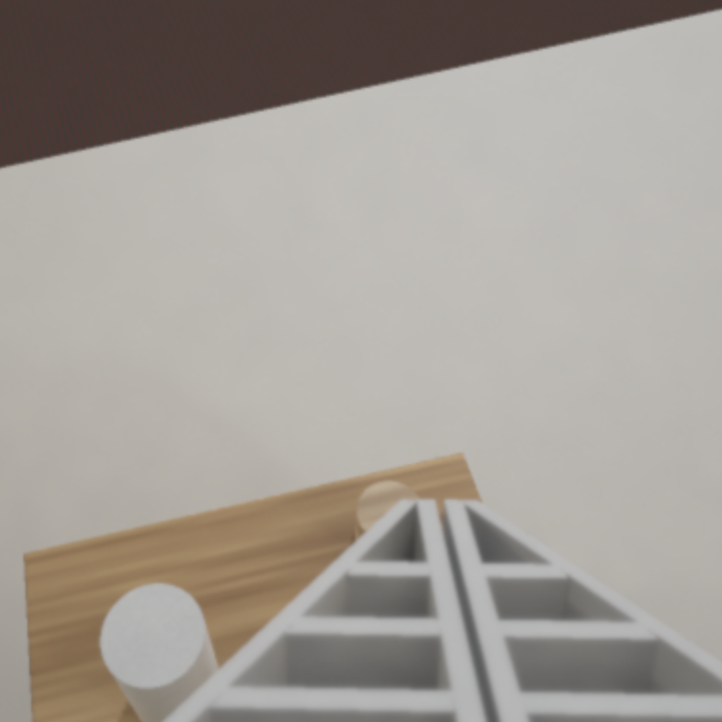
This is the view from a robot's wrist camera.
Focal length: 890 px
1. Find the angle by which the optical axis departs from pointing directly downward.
35°
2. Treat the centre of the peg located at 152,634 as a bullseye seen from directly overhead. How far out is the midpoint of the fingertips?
4 cm
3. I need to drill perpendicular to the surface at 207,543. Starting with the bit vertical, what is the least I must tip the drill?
0°
